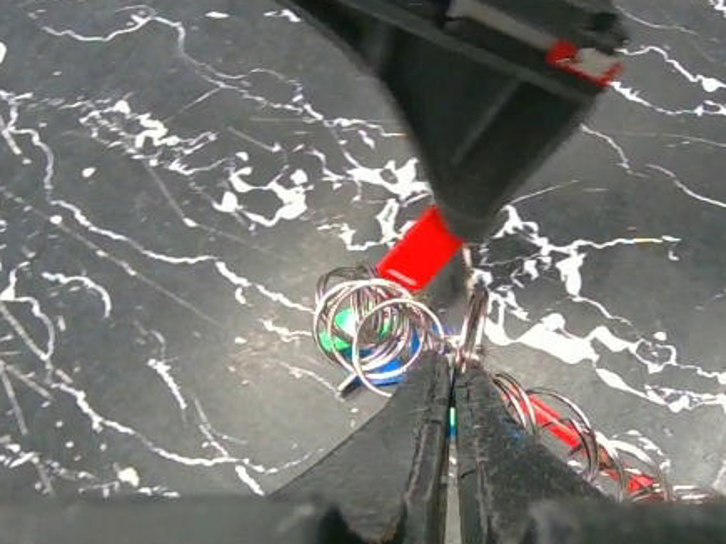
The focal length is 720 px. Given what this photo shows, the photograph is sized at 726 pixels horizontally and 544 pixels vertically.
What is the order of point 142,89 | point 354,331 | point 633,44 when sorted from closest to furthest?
point 354,331, point 633,44, point 142,89

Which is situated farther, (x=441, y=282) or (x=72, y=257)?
(x=72, y=257)

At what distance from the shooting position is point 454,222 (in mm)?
251

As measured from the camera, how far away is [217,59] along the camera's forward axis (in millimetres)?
372

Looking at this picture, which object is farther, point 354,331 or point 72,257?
point 72,257

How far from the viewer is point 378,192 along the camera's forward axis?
32.8 centimetres

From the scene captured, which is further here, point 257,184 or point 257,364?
point 257,184

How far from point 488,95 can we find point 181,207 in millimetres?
180

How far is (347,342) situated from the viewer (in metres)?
0.304

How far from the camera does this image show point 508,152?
0.747 ft

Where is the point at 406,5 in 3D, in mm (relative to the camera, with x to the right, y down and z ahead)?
(11, -67, 183)

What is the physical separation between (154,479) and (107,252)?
10.6 centimetres

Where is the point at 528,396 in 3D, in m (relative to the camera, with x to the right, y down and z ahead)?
(0.066, 0.049, 0.281)

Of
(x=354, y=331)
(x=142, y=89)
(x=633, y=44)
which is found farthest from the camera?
(x=142, y=89)

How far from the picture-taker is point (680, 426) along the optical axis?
0.265m

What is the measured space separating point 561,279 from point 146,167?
0.201m

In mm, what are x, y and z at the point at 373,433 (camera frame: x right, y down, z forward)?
(2, 22, 99)

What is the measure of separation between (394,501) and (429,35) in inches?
5.68

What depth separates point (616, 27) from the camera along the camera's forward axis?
0.182 meters

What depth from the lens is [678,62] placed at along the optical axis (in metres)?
0.320

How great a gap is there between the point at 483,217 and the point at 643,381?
0.097 meters

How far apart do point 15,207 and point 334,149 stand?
15.4 cm

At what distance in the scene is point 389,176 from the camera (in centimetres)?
32.9
